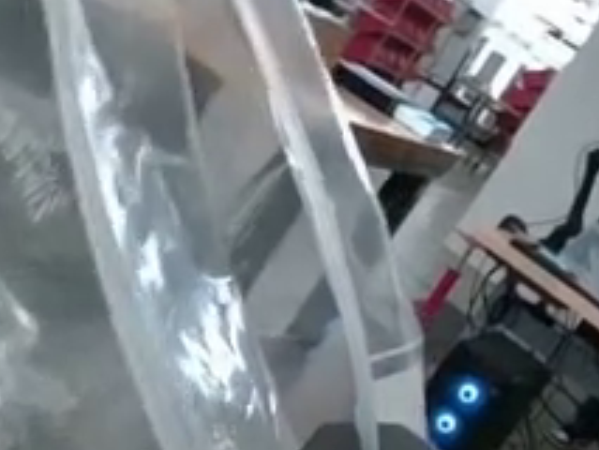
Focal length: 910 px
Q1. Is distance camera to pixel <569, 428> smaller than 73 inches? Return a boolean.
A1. false

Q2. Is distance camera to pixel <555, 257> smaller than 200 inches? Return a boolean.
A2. true

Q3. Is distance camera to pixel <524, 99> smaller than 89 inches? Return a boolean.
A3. false

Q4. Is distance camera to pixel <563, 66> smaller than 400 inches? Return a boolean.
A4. true

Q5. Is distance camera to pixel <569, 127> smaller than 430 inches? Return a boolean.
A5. true

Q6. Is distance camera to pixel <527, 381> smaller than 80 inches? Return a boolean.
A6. false

